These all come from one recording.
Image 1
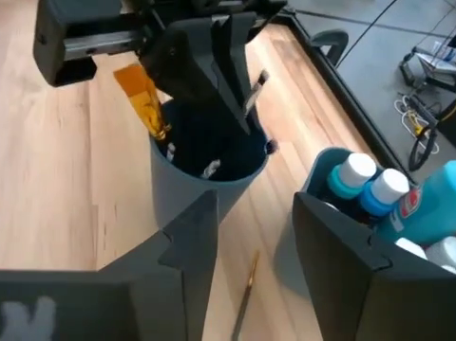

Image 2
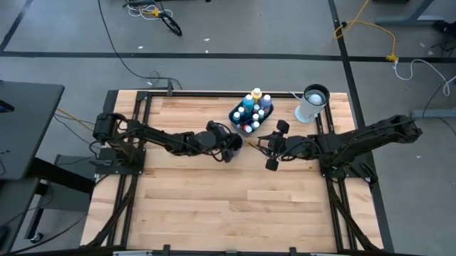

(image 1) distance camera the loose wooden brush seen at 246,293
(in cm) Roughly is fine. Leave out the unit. 28
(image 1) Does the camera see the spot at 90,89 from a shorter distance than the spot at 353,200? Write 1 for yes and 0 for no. 0
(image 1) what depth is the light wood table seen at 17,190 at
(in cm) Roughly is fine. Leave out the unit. 28
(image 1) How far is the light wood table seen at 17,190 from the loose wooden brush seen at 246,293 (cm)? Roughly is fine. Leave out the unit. 23
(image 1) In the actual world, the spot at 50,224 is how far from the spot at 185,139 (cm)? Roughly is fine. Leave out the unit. 15
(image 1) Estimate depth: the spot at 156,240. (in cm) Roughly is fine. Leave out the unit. 7
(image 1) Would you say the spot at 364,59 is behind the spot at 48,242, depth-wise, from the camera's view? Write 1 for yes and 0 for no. 1
